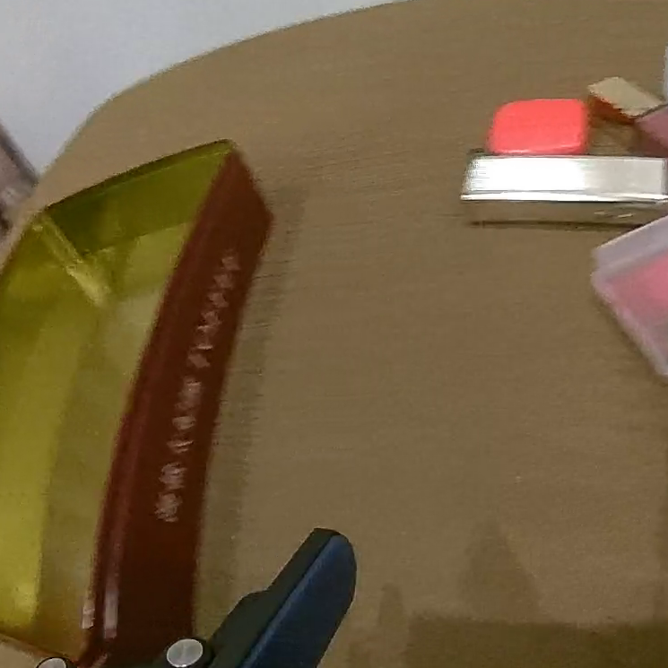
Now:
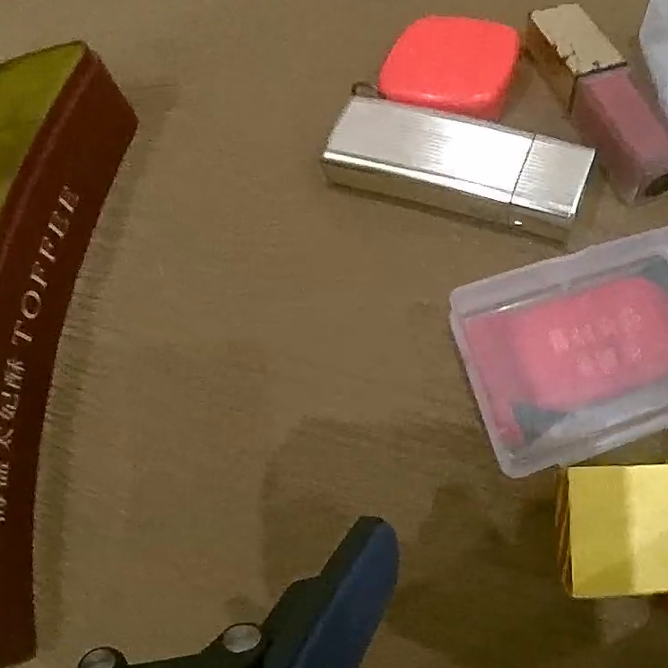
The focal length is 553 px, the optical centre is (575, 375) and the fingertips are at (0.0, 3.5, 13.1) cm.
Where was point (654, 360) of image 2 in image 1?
out of view
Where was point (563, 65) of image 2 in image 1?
[620, 113]
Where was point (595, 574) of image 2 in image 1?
out of view
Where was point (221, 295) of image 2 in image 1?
[392, 309]
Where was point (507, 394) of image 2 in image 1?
[650, 319]
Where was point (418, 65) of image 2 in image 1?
[514, 132]
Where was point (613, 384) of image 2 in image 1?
out of view
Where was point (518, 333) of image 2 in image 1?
[647, 277]
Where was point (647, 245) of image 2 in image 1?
out of view
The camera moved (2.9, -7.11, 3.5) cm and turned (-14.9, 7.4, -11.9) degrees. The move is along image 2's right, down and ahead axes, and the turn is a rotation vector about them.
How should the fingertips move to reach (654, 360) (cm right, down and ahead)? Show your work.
Same point in image 1: out of view, so can't triangulate
Depth by eye ~ 15.5 cm
Right of the camera = (x - centre x) * depth / focal length = (654 - 575) * 15.5 / 553 = 2.2 cm
Down from the camera = (y - centre y) * depth / focal length = (360 - 375) * 15.5 / 553 = -0.4 cm
Offset = (right, down, depth) - fingertips = (2.2, -0.4, 15.5) - (0.0, 3.5, 13.1) = (2.2, -3.9, 2.4) cm
Would the fingertips close on that exact spot? no
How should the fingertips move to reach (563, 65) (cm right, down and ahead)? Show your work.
Same point in image 1: (620, 113)
Lens distortion: significant, but it mostly cancels in the depth
Without the rotation = (620, 113) rotated by (14.9, -7.4, 11.9) degrees = (629, -77)
Parallax in y = -77 - 65 = -142 px
Pixels from centre = -77 - 375 = -452 px
Depth = (focal length * move down - pixels from centre * move ahead) / parallax = (553 * (-7.11) - (-452) * 3.5) / (-142) = (-3931.83 - (-1582)) / (-142) = -2349.83 / (-142) = 16.5 cm
Right of the camera ~ -0.4 cm
Down from the camera ~ -10.4 cm
Offset = (right, down, depth) - fingertips = (-0.4, -10.4, 16.5) - (0.0, 3.5, 13.1) = (-0.4, -13.9, 3.4) cm
Would the fingertips close on that exact spot? no
